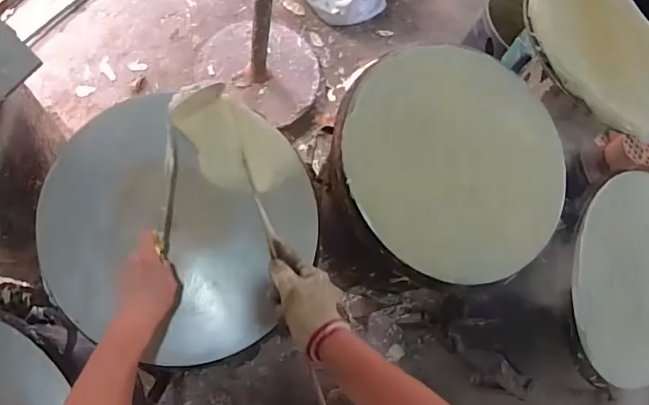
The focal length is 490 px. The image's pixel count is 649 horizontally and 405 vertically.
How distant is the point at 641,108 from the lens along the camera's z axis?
2.685 ft

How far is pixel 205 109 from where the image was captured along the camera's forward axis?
651mm

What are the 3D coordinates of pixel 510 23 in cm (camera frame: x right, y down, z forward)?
(60.6, -53.0, 138.0)

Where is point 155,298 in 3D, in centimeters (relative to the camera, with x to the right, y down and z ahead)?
(-18.3, 11.2, 51.4)

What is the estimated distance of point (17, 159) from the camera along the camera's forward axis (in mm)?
685

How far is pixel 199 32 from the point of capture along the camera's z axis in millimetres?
1627

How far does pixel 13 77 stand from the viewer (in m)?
0.55

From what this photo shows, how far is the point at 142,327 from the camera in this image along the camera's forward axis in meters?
0.48

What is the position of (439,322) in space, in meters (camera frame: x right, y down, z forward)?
(0.302, 0.313, 1.206)

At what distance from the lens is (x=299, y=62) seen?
165.5 cm

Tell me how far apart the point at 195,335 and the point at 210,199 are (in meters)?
0.19

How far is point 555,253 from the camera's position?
74.6 cm

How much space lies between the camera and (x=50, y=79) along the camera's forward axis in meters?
1.46
